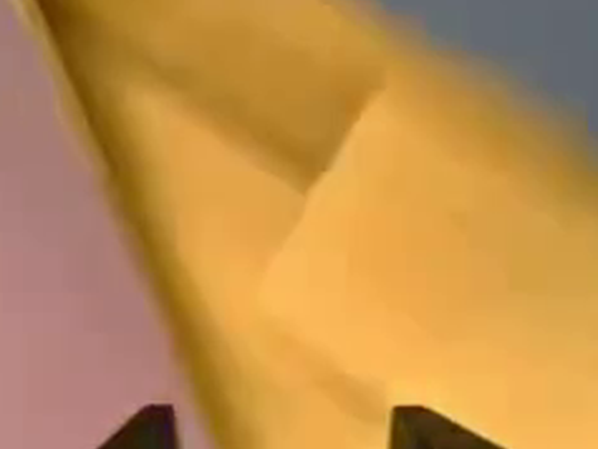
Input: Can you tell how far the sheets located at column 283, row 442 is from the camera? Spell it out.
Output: Six inches
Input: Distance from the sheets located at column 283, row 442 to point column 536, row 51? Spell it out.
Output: Three inches
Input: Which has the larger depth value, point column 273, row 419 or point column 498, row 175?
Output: Point column 273, row 419
